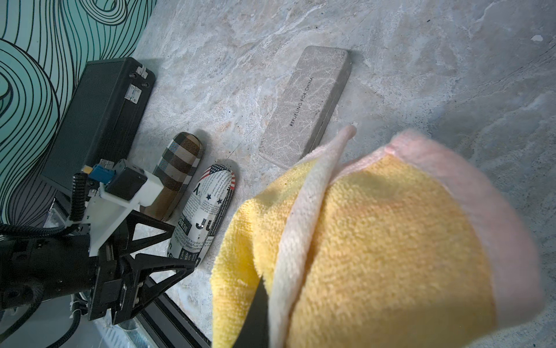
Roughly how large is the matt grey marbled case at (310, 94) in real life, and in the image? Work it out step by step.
True span ≈ 16.5 cm
Opposite edges: (278, 166), (333, 47)
Span in pixels = √((333 − 278)² + (166 − 47)²) = 131 px
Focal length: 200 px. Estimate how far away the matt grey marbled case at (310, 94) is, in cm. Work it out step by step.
Depth = focal length × true span ÷ span in pixels = 200 × 16.5 ÷ 131 = 25.2 cm
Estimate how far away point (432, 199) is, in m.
0.072
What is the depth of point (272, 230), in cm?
8.6
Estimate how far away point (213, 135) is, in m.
0.359
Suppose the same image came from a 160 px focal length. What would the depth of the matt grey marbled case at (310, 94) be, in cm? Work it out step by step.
Depth = focal length × true span ÷ span in pixels = 160 × 16.5 ÷ 131 = 20.2 cm
